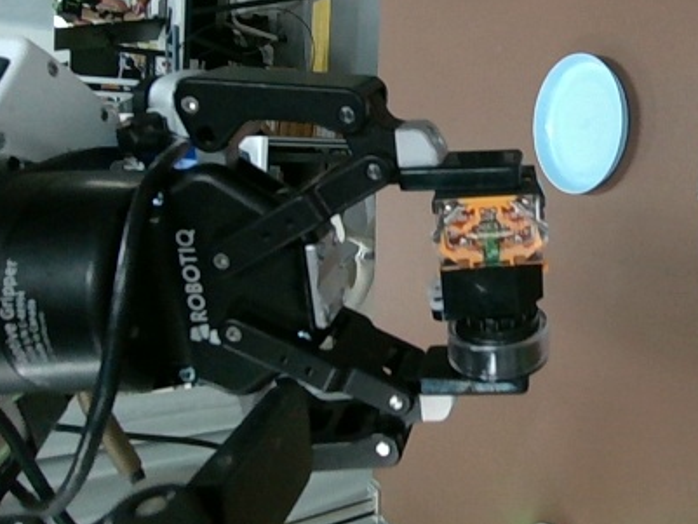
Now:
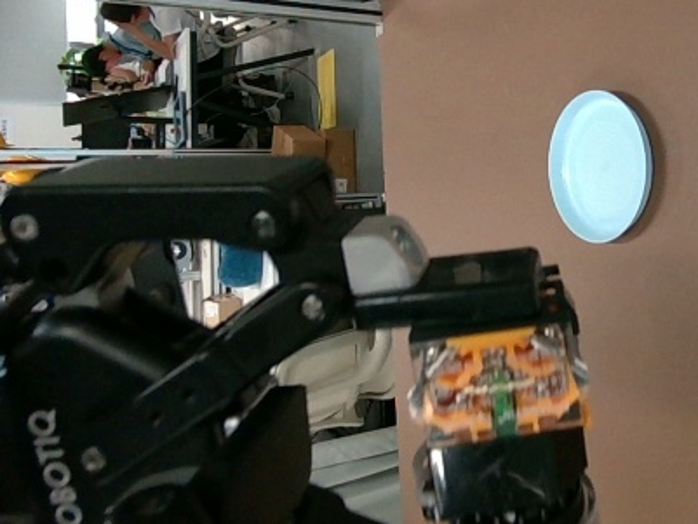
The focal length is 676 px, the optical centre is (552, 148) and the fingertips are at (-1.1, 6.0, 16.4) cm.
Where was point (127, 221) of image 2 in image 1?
[257, 106]
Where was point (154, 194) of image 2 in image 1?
[276, 89]
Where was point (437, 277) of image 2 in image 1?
[454, 161]
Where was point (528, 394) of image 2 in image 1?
[508, 240]
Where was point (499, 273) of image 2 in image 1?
[495, 161]
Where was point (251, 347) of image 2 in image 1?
[332, 195]
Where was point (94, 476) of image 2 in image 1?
[221, 272]
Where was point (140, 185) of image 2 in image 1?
[267, 82]
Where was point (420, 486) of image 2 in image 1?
[432, 297]
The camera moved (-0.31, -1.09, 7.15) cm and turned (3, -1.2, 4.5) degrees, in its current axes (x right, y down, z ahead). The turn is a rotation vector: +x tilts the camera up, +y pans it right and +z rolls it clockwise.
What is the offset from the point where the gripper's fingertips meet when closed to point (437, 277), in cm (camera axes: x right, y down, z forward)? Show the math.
In image 1: (454, 161)
Lens distortion: small
Corrected for the turn = (454, 161) rotated by (-3, 1.2, -4.5) degrees = (471, 203)
Disparity in y = 203 - 277 = -74 px
Pixels from centre = 203 - 148 = 55 px
Depth = (focal length · move down - pixels from centre · move ahead) / disparity = (676 · (-1.09) - 55 · 7.15) / (-74) = (-736.84 - 393.25) / (-74) = -1130.09 / (-74) = 15.3 cm
Right of the camera = (x - centre x) · depth / focal length = (437 - 552) · 15.3 / 676 = -2.6 cm
Down from the camera = (y - centre y) · depth / focal length = (277 - 148) · 15.3 / 676 = 2.9 cm
Offset = (right, down, depth) - fingertips = (-2.6, 2.9, 15.3) - (-1.1, 6.0, 16.4) = (-1.5, -3.1, -1.1) cm
Between the fingers? no
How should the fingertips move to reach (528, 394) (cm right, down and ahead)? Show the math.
In image 1: (508, 240)
Lens distortion: small
Corrected for the turn = (508, 240) rotated by (-3, 1.2, -4.5) degrees = (531, 279)
Disparity in y = 279 - 394 = -115 px
Pixels from centre = 279 - 148 = 131 px
Depth = (focal length · move down - pixels from centre · move ahead) / disparity = (676 · (-1.09) - 131 · 7.15) / (-115) = (-736.84 - 936.65) / (-115) = -1673.49 / (-115) = 14.6 cm
Right of the camera = (x - centre x) · depth / focal length = (528 - 552) · 14.6 / 676 = -0.5 cm
Down from the camera = (y - centre y) · depth / focal length = (394 - 148) · 14.6 / 676 = 5.3 cm
Offset = (right, down, depth) - fingertips = (-0.5, 5.3, 14.6) - (-1.1, 6.0, 16.4) = (0.6, -0.7, -1.8) cm
Between the fingers? yes
